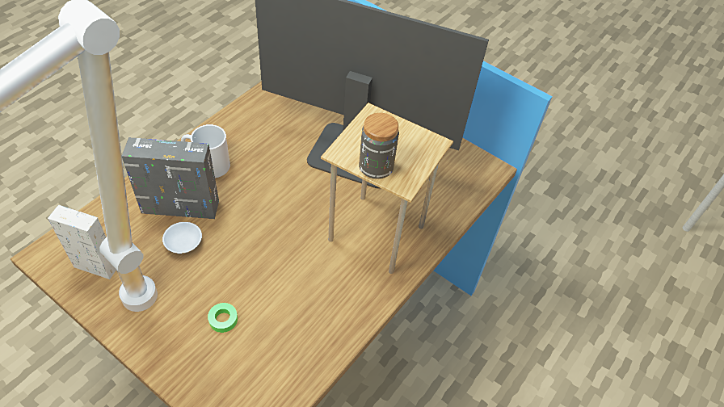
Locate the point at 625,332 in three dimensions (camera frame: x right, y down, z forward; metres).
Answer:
(0.886, 0.434, 2.141)

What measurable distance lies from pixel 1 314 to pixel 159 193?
38.83 inches

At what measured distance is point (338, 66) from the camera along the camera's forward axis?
1.458 meters

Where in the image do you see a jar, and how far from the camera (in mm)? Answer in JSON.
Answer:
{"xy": [378, 145], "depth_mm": 1155}

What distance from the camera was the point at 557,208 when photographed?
245.7cm

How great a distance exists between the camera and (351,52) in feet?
4.642

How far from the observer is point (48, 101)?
263.8 cm

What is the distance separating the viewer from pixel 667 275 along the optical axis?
2.296 meters

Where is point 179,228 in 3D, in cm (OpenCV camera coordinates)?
(-42.3, 5.7, 147.6)

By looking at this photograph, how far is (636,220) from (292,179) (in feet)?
4.914

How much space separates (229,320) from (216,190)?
33.3 centimetres

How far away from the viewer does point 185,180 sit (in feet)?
4.614

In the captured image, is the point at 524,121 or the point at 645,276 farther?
the point at 645,276

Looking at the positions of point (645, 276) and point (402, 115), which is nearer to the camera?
point (402, 115)

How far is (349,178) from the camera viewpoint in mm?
1614

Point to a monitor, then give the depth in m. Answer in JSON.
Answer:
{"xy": [367, 66], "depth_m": 1.428}

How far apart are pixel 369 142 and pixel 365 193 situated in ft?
1.364

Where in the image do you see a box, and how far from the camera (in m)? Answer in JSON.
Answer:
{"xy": [171, 177], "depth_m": 1.400}

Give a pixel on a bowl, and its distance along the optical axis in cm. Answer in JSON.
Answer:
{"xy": [182, 237], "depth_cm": 147.2}

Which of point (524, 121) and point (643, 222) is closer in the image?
point (524, 121)

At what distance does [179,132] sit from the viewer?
2.579 meters
